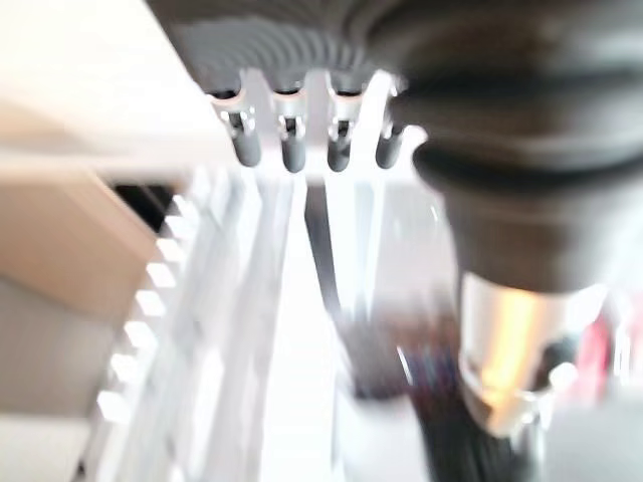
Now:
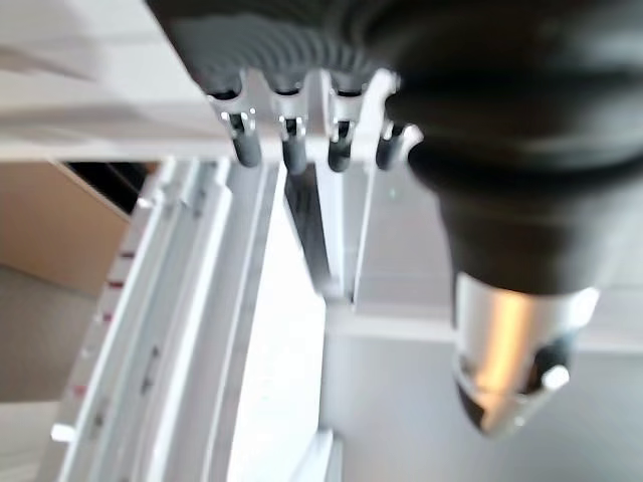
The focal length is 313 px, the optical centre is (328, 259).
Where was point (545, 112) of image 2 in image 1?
on the gripper
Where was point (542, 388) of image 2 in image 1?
on the gripper
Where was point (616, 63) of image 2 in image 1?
on the gripper
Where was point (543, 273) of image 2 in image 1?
on the gripper
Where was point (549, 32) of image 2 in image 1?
on the gripper
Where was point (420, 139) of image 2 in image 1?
on the gripper
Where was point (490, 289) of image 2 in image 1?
on the gripper
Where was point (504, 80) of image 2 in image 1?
on the gripper
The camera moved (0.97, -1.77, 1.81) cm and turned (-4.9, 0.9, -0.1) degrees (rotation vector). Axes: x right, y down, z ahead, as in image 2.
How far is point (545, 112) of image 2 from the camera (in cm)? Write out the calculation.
Same point in image 1: it moves with the camera, so can't triangulate
Depth by eye ≈ 4.6 cm
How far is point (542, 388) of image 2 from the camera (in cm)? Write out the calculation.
Same point in image 1: it moves with the camera, so can't triangulate
Depth by eye ≈ 8.8 cm
